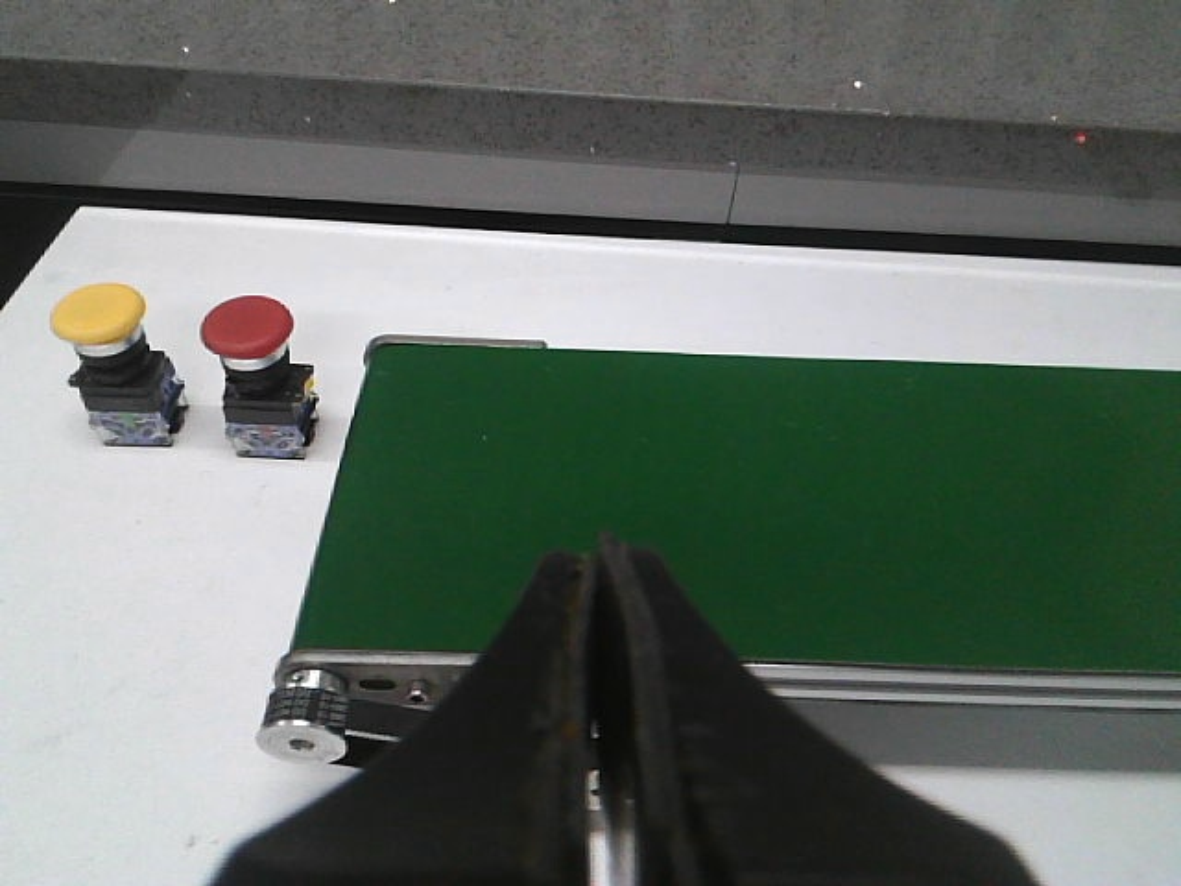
(1) Give me the width of the red button at pixel column 248, row 327, please.
Solution: roughly 0.038 m
(2) what depth is the red button at pixel column 248, row 327 at
Solution: Roughly 0.397 m from the viewpoint.
